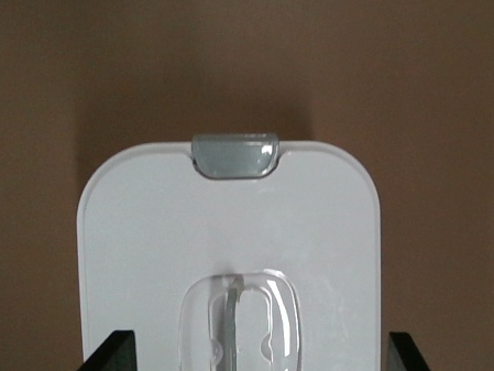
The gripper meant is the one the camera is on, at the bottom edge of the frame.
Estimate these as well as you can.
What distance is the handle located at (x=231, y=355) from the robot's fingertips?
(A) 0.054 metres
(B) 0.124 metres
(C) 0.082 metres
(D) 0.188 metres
D

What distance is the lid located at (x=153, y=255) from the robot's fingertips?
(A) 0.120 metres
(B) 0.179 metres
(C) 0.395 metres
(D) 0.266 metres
B

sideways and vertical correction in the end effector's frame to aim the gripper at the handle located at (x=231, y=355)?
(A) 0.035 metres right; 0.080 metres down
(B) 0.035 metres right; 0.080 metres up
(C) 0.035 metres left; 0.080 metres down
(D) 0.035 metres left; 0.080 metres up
C

